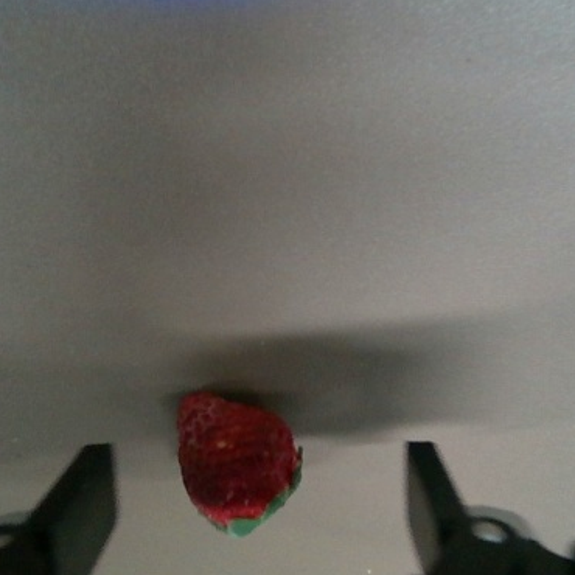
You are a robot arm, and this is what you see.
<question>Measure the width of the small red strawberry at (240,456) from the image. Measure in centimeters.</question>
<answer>Around 3.1 cm.</answer>
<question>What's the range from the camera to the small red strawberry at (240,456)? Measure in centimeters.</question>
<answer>Around 15.0 cm.</answer>
